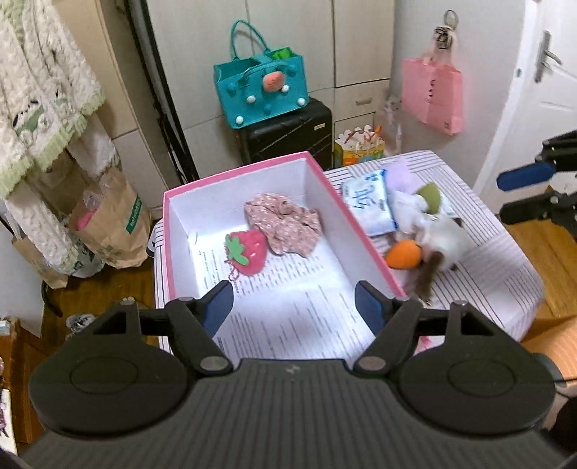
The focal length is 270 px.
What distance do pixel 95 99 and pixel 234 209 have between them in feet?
2.417

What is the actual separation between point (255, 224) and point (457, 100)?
0.901 meters

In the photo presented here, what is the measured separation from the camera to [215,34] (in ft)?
2.365

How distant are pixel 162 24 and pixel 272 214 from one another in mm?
780

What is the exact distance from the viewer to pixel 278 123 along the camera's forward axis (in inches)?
33.92

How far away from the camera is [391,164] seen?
43.6 cm

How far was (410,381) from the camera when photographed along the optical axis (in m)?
0.047

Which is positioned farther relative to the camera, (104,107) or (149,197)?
(149,197)

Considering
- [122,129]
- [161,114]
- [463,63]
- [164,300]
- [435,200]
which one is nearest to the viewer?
[164,300]

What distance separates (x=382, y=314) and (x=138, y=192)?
1296 millimetres

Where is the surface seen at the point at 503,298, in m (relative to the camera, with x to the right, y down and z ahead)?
(0.311, 0.110, 0.291)

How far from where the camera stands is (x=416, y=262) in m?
0.326

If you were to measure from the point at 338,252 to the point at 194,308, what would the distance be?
26.8 centimetres

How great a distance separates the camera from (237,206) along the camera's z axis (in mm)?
375

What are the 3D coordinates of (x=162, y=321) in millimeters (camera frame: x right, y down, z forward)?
(-45, 34, 83)

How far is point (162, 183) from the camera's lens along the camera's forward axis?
1.162m

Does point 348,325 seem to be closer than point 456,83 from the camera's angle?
Yes

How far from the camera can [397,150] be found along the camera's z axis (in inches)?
50.07

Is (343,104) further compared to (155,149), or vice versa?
(343,104)

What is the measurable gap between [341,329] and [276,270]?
0.381 feet

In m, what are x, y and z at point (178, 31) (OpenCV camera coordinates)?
(-0.365, -0.626, 0.657)

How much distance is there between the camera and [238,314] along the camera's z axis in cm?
31.7

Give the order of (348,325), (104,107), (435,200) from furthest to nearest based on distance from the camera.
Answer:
(104,107), (435,200), (348,325)
